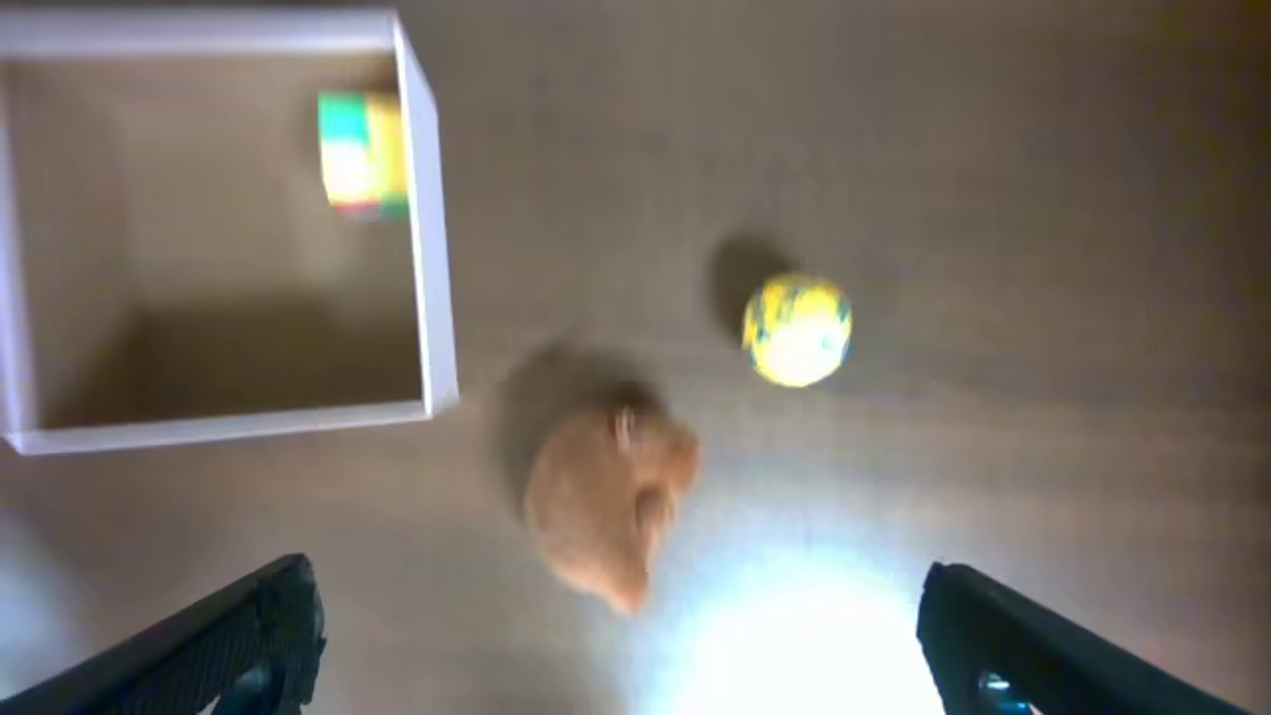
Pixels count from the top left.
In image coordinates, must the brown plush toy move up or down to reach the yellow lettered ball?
up
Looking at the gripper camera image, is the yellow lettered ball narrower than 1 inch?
no
